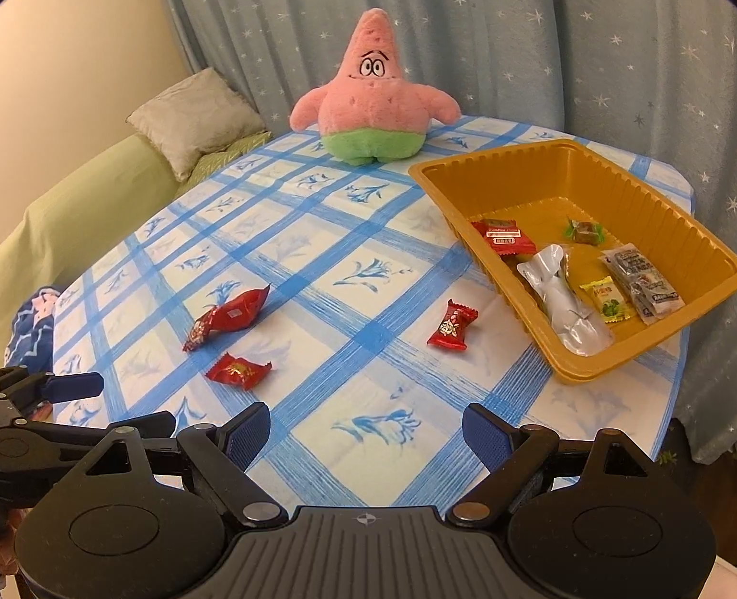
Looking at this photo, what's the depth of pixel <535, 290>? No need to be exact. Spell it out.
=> Twenty-six centimetres.
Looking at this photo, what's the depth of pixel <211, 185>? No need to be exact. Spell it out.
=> Sixty-four centimetres.
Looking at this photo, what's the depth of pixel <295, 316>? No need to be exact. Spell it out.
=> Thirty-two centimetres.
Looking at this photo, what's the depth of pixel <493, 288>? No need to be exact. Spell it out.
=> Thirty centimetres.
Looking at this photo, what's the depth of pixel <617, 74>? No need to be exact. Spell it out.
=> Forty-four centimetres.
